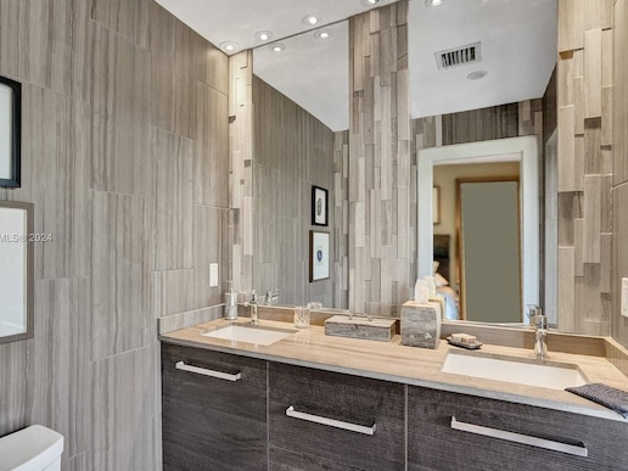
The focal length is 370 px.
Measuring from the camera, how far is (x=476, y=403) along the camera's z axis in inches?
43.0

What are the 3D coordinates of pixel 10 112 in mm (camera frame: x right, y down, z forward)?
(-980, -396, 1106)

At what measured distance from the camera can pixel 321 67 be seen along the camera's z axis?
1.98 metres

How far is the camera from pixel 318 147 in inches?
77.0

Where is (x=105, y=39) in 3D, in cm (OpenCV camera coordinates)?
(-85, -80, 143)

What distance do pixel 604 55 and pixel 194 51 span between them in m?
1.79

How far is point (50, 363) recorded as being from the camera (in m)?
1.21

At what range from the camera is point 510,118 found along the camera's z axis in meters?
1.62

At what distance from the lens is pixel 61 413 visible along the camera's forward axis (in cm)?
124

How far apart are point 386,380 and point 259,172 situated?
4.42ft

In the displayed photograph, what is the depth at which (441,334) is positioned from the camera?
1649 millimetres

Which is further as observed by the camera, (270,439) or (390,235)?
(390,235)

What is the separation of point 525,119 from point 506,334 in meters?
0.89

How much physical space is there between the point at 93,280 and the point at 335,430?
106 cm

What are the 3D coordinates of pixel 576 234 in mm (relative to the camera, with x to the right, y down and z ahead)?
(985, -4, 1469)

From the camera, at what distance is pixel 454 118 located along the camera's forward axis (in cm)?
170

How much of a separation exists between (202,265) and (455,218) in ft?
4.22

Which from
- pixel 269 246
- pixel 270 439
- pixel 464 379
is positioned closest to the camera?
pixel 464 379

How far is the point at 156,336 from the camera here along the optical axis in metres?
1.64

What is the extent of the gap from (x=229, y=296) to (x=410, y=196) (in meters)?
1.08

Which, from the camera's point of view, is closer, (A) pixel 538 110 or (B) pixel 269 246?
(A) pixel 538 110

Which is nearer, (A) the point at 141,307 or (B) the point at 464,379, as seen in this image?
(B) the point at 464,379

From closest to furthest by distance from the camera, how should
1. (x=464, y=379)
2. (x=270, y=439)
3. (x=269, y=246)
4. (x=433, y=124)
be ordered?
(x=464, y=379) → (x=270, y=439) → (x=433, y=124) → (x=269, y=246)
